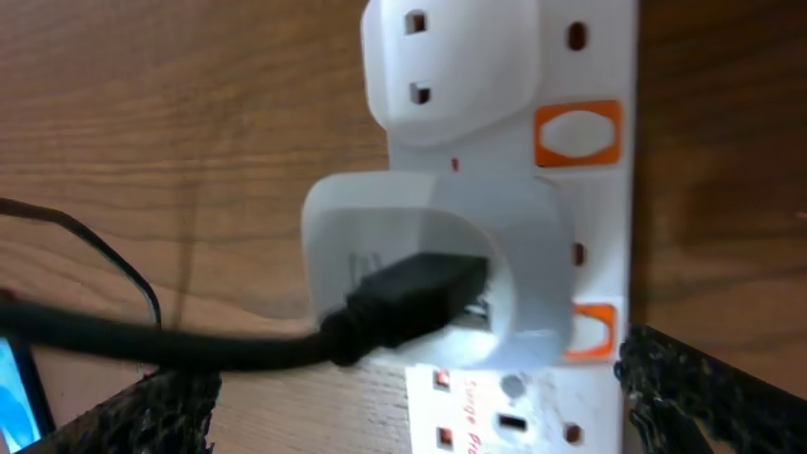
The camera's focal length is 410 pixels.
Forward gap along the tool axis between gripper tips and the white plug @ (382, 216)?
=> Something like 11mm.
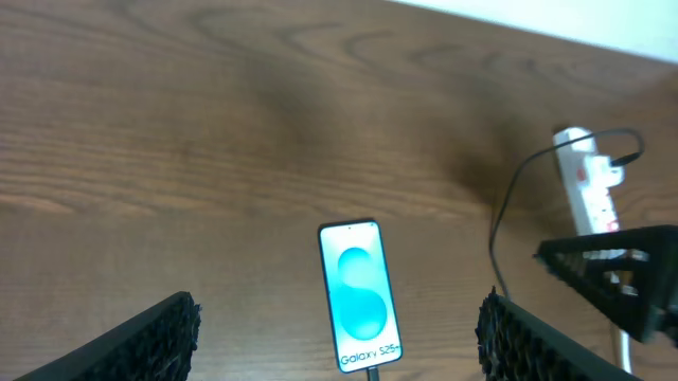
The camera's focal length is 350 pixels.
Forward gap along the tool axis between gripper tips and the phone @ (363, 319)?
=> Something like 208mm.
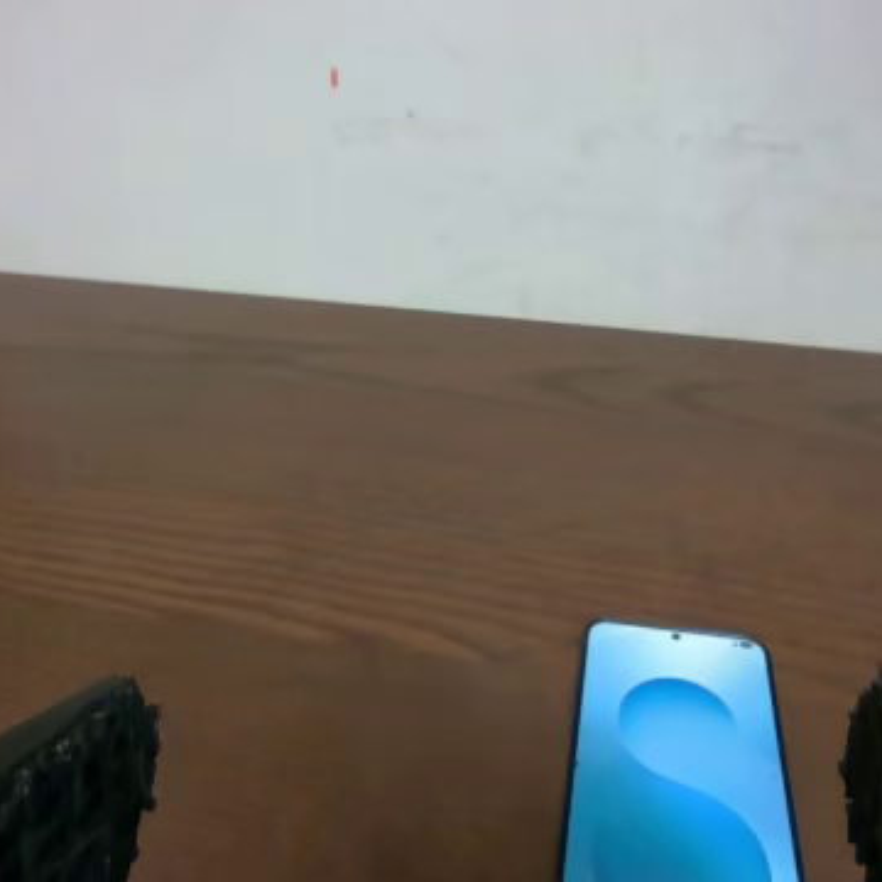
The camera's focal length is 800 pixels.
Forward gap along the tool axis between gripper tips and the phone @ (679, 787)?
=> Something like 117mm.
